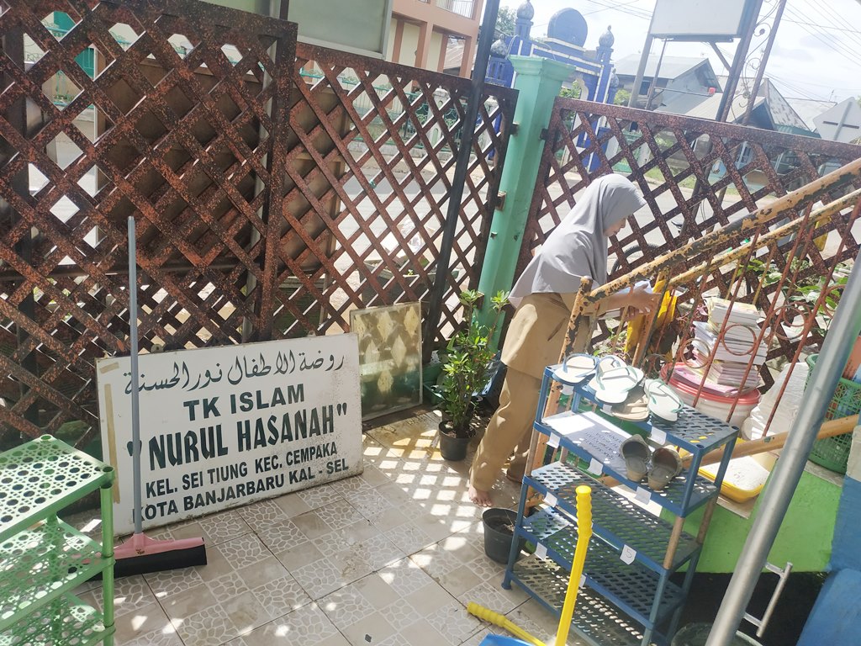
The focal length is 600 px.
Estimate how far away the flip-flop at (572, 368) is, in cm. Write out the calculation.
Endpoints: (557, 379), (596, 357)
True size: about 14.3 cm
Size in the image = sqrt((596 - 557)^2 + (379 - 357)^2) = 45 px
Distance = focal length * true size / size in the image = 600 * 14.3 / 45 = 190.7 cm
